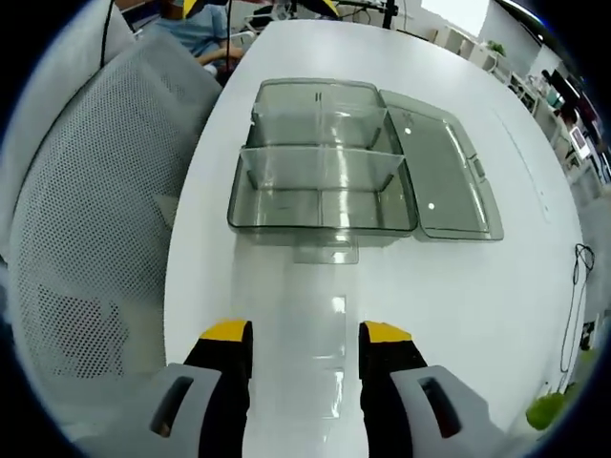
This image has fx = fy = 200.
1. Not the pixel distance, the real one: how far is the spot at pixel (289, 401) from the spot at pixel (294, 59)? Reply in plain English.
Roughly 45.0 centimeters in a straight line.
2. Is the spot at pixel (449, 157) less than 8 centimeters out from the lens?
No
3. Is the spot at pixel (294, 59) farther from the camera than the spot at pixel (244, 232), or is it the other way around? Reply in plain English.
Looks like the spot at pixel (294, 59).
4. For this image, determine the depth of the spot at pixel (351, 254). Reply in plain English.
Its depth is about 10.8 centimeters.
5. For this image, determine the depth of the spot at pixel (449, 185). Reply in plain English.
Roughly 14.4 centimeters.
